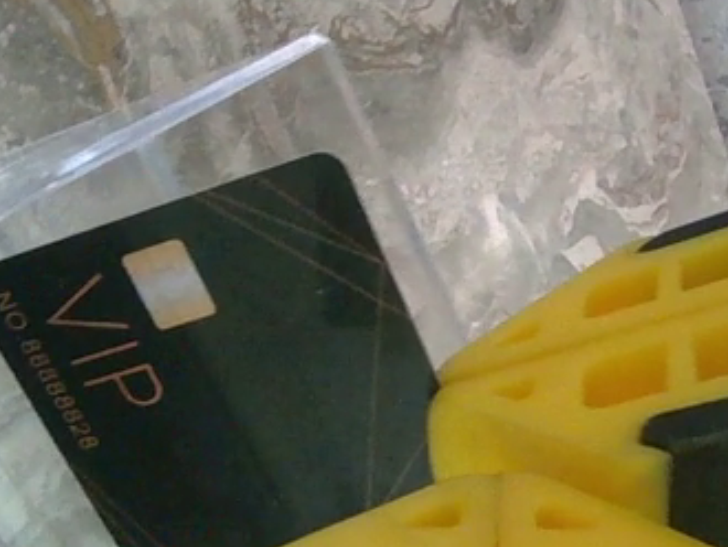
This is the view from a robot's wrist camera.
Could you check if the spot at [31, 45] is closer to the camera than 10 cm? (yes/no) no
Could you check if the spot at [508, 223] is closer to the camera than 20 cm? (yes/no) no
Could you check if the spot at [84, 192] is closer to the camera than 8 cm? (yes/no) no
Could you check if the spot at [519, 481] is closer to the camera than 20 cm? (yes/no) yes
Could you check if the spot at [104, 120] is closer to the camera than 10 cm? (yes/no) no
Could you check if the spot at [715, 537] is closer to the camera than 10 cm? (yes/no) yes
